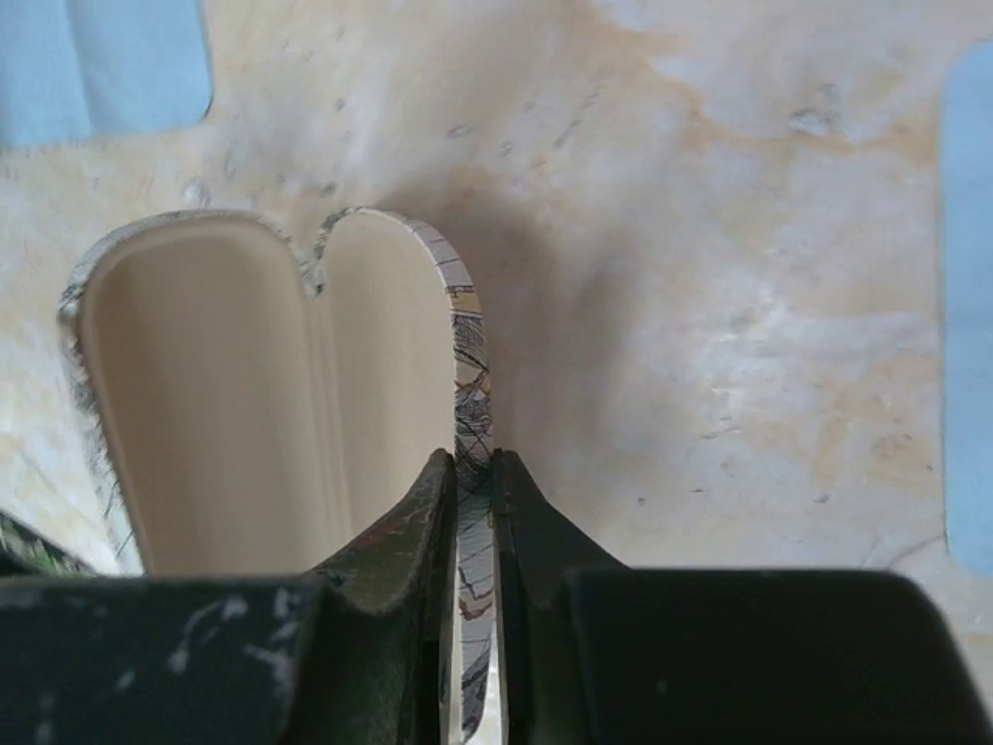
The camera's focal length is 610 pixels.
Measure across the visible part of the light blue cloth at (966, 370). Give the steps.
Physical span ≈ 13.1 cm
Edge pixels: (966, 55), (966, 565)
Apparent span = 565 - 55 = 510 px
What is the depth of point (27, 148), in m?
0.189
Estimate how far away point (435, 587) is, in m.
0.084
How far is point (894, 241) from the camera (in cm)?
14.7
